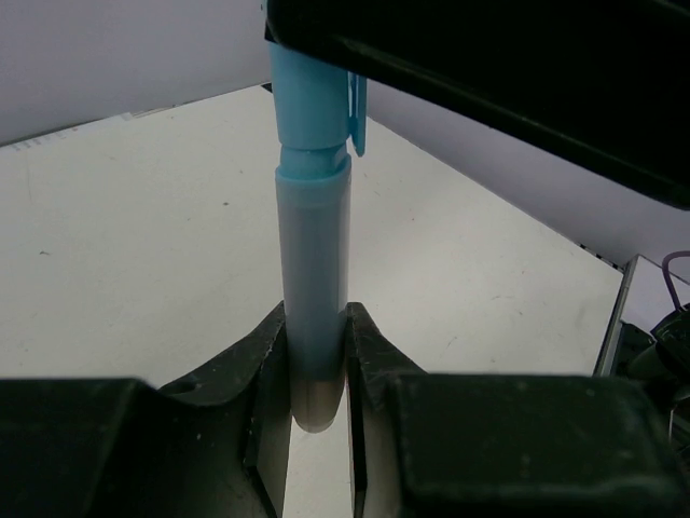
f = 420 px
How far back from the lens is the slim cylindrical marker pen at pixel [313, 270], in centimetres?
Approximately 9.6 cm.
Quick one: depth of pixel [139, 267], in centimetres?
Estimated at 44.7 cm.
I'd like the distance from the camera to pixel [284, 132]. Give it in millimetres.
Pixel [284, 132] sits about 81 mm away.
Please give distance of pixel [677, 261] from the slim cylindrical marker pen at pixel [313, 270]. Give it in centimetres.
I'd say 80.5 cm.
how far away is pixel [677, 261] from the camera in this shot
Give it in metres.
Pixel [677, 261] sits about 0.677 m away.
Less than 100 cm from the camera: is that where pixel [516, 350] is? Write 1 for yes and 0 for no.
1
